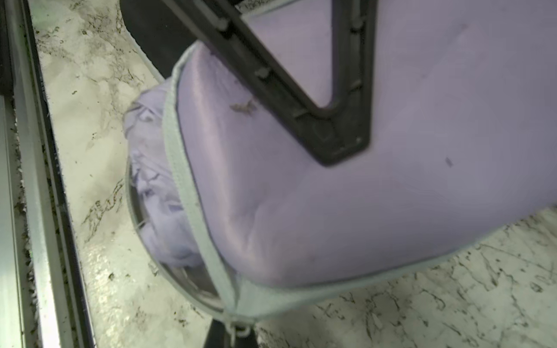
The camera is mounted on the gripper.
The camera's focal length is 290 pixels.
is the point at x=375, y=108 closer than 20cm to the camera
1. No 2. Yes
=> 2
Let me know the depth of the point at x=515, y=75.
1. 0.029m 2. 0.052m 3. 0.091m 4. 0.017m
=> 3
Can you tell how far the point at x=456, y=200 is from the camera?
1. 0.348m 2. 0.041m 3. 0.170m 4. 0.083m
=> 4
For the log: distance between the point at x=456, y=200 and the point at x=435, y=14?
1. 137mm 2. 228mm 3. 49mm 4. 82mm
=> 3
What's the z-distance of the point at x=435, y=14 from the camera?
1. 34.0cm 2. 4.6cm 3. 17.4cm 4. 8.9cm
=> 4
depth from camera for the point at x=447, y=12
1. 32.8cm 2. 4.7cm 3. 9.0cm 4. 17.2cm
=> 3
